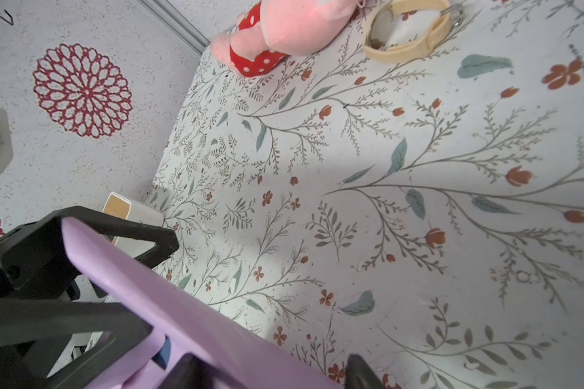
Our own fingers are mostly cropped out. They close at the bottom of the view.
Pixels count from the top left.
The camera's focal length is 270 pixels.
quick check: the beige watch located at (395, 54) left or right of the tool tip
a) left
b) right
b) right

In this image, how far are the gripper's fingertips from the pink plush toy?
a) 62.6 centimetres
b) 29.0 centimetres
b) 29.0 centimetres

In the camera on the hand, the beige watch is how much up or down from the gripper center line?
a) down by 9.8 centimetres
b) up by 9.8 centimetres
b) up by 9.8 centimetres

